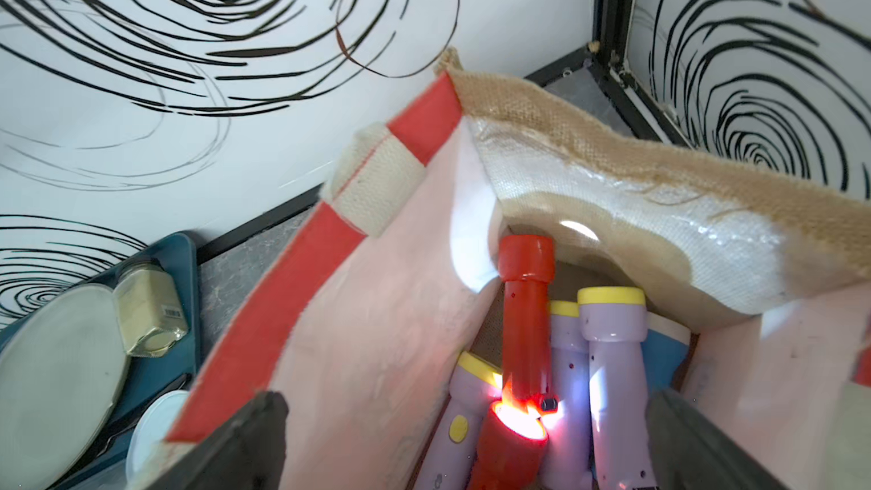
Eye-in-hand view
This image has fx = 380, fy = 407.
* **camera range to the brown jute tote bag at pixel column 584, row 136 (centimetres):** 15
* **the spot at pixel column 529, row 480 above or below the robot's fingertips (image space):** below
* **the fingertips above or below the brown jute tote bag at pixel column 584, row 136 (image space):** below
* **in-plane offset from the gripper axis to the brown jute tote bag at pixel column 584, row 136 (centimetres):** 4 to the right; 4 up
